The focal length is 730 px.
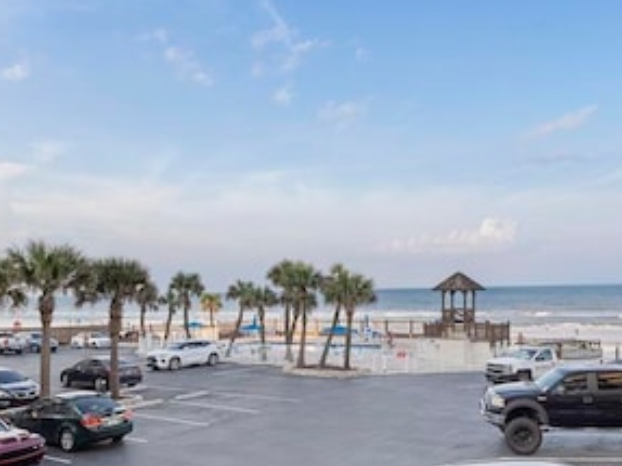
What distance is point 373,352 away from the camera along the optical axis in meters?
42.1

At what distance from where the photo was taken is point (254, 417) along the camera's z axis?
2291 centimetres

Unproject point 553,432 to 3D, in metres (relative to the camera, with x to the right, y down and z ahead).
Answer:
(6.53, 5.37, 18.89)

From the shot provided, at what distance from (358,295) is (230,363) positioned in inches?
356

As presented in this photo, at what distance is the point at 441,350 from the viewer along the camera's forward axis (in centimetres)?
4155

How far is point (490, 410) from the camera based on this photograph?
1728 centimetres

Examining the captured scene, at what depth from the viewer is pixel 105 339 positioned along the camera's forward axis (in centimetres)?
5585

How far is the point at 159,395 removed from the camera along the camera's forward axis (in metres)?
28.3

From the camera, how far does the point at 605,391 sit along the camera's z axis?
16717mm

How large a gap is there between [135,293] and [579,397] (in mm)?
17438

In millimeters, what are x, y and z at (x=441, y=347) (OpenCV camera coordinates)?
(7669, 6811, 42113)

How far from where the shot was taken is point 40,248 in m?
24.2

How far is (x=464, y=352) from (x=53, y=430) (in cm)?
2603

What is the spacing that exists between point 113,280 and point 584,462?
1799cm

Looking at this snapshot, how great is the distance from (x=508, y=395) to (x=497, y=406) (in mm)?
369

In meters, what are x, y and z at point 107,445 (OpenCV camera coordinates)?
(-5.27, 5.57, 18.94)

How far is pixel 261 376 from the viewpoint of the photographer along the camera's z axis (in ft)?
113
